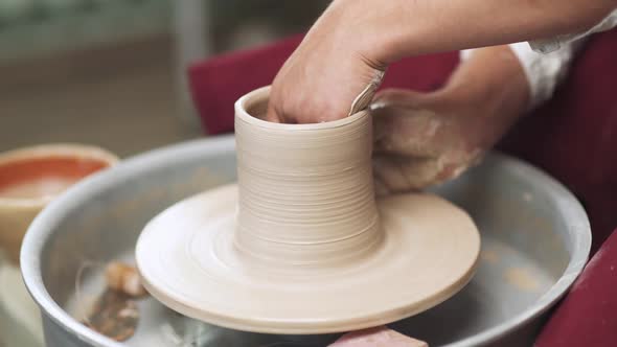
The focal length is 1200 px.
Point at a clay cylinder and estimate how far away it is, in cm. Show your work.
Location: (303, 188)
Edges: (253, 92), (343, 259)
Span in pixels = sqrt((343 - 253)^2 + (259 - 92)^2) = 190 px
Physical span ≈ 16.0 cm
Distance from the camera = focal length * physical span / span in pixels = 1200 * 16.0 / 190 = 101.1 cm
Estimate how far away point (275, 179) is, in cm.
100.1
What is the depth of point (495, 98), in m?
1.165
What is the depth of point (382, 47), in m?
0.992
